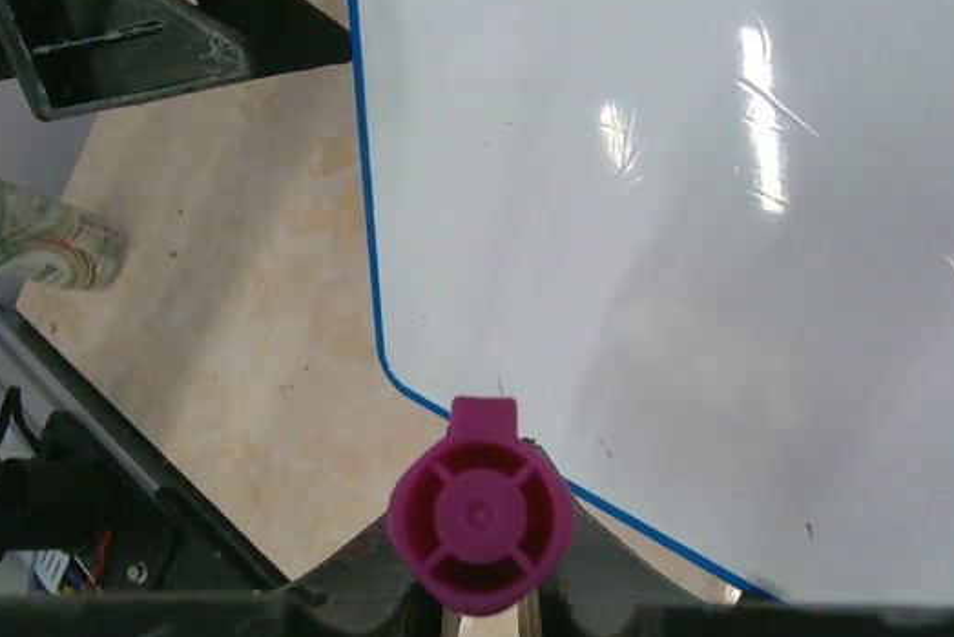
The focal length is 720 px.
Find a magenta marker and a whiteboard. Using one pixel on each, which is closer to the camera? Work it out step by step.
Magenta marker: pixel (482, 510), depth ~ 7.3 cm
Whiteboard: pixel (741, 208), depth ~ 21.5 cm
Comparison: 7.3 < 21.5
Closer to the camera: magenta marker
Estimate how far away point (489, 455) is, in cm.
7.6
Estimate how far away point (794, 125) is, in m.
0.198
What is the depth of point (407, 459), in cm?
39.6
